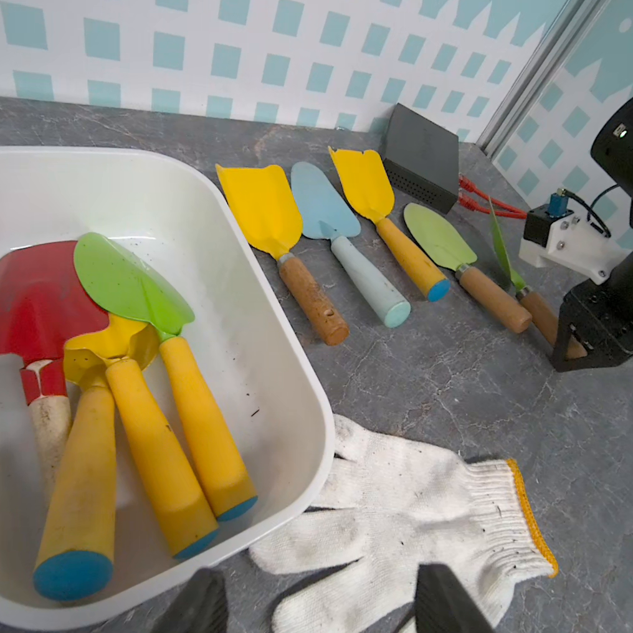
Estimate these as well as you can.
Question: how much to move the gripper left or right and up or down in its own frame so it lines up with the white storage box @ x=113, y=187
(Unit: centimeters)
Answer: left by 13.4 cm and up by 5.6 cm

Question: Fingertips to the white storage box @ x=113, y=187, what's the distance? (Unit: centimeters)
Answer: 27.5 cm

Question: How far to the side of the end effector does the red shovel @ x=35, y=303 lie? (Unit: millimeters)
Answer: left by 154 mm

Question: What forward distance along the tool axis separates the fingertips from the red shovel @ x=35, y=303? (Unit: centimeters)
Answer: 15.5 cm

